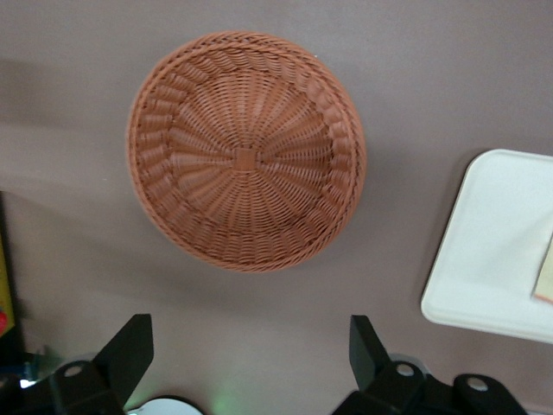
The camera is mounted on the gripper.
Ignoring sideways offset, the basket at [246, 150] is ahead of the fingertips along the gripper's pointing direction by 29.6 centimetres.
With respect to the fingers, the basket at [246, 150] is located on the left.
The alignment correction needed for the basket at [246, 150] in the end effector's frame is 2.8 centimetres left and 8.6 centimetres up.
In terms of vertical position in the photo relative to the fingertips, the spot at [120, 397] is further down.
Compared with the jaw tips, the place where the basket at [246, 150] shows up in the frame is higher.
